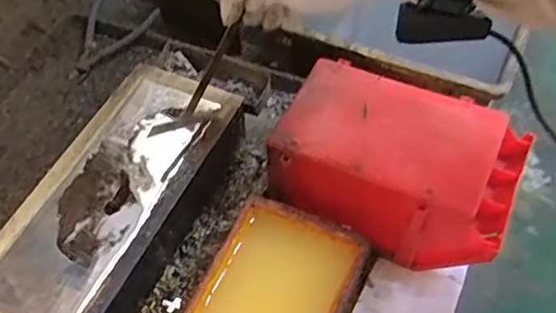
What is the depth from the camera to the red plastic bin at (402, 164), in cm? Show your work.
Edges: (271, 134), (513, 208)
Real size parallel to the image plane ≈ 26.3 cm
Size in pixels = √((513 − 271)² + (208 − 134)²) = 253 px
Focal length ≈ 550 px
Distance from the camera = focal length × real size ÷ size in pixels = 550 × 26.3 ÷ 253 = 57.2 cm
